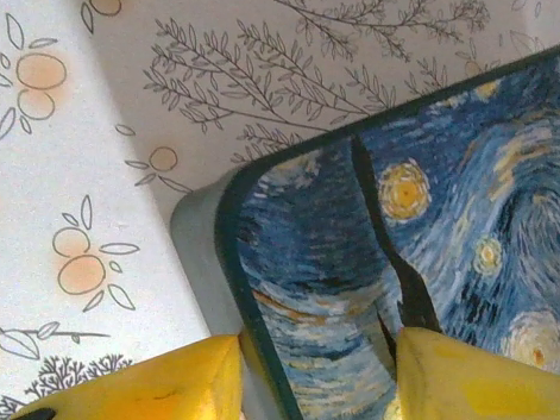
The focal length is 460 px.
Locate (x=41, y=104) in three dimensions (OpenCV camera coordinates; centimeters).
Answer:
(-7.0, -3.1, 13.9)

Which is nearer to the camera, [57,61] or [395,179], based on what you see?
[395,179]

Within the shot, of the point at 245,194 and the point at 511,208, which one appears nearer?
the point at 245,194

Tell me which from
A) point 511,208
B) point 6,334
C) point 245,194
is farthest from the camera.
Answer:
point 6,334

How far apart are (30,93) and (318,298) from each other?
108 mm

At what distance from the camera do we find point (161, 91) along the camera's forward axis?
15.1 centimetres

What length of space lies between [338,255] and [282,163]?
0.021m

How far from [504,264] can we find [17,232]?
0.131 metres

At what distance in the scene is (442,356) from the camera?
0.254 feet

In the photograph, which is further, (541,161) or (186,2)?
(186,2)

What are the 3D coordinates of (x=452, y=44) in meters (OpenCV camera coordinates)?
(0.077, -0.073, 0.197)

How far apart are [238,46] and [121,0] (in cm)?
4.0

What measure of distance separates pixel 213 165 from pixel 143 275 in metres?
0.041

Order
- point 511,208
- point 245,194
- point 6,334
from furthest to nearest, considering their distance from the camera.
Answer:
point 6,334 → point 511,208 → point 245,194

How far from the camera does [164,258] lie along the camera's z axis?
0.151 metres

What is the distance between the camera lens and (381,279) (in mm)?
93

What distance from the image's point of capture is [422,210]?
0.097m

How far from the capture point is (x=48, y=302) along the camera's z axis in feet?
0.456

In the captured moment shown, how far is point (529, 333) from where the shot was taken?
107 mm

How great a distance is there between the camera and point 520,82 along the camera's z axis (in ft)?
0.357

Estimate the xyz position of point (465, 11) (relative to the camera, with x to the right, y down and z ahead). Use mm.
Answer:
(84, -90, 200)

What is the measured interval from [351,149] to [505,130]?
43 mm

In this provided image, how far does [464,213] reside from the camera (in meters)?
0.101
